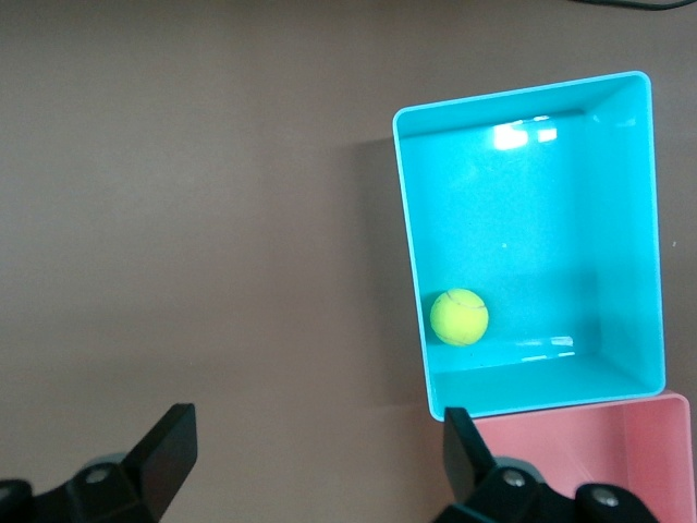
what is distance of the point at (346, 444) to the camera
Use centimetres. A rough figure will do. Number only.
55
The blue bin at pixel (523, 97) — depth, in centimetres? A rough figure will do. Number only.
40
Could you tell me how far apart the ball at pixel (457, 316) and the point at (585, 333) really are, in centimetres? A rough figure will do. Number only.
18
camera to the ball at pixel (457, 316) distance pls
Use centimetres. A rough figure will do. Number only.
46
How far is the point at (350, 168) from me, looking through this camera, in centimetres? A rough figure will do. Number only.
50
depth from camera for the point at (543, 56)
Use centimetres. A rough figure will do. Number only.
47
What's the distance from my viewpoint to the point at (468, 279), in centimetres? A rough figure will do. Number only.
51
